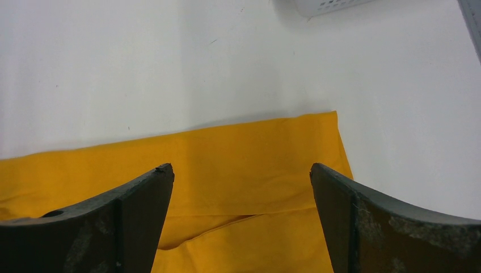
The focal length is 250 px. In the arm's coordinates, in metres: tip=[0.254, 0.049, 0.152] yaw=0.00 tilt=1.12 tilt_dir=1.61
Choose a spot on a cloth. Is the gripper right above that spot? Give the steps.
Cloth: pixel (243, 227)
Going straight down, the gripper lands at: (253, 184)
Gap right in the image ≈ -0.013 m
Gap up in the image ≈ -0.048 m
Image right, in the arm's axes = (cos(yaw), sin(yaw)) = (cos(0.00), sin(0.00)) = (1.000, 0.000)
Image up, in the arm's axes = (-sin(yaw), cos(yaw)) = (0.000, 1.000)
Move = gap right × image right + gap up × image up = -0.013 × (1.000, 0.000) + (-0.048) × (0.000, 1.000) = (-0.013, -0.048) m
Target = tip + move = (0.254, 0.049) + (-0.013, -0.048) = (0.241, 0.001) m
Length of the move = √((-0.013)² + (-0.048)²) = 0.050 m
Lined up (within 0.02 m)? 0.050 ≥ 0.02, so no
